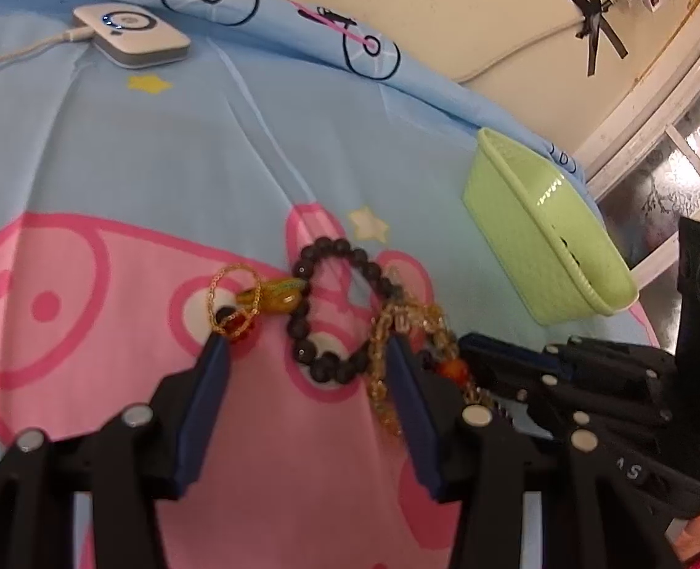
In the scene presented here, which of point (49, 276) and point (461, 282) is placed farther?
point (461, 282)

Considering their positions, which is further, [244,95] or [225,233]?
[244,95]

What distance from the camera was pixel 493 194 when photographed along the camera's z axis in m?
0.26

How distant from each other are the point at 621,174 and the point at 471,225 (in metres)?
0.59

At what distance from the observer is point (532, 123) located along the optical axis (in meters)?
0.52

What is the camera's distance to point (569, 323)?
284 millimetres

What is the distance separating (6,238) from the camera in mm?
95

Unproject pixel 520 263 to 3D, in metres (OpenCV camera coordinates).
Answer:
(0.120, -0.013, 0.248)

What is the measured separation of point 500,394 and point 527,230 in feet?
0.41

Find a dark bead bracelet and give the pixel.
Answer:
[332, 308]

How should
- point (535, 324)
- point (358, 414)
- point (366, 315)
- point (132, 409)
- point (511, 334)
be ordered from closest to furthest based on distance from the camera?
point (132, 409), point (358, 414), point (366, 315), point (511, 334), point (535, 324)

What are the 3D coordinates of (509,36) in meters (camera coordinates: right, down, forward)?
(0.207, -0.296, 0.365)

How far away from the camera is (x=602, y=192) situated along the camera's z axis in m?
0.64

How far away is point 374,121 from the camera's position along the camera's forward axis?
0.29m

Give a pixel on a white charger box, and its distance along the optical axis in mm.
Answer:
[132, 28], 181 mm

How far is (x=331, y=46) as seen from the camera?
28.3 centimetres

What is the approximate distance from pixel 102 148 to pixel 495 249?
258mm

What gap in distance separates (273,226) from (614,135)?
0.72 meters

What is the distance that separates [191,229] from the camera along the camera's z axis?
5.68 inches
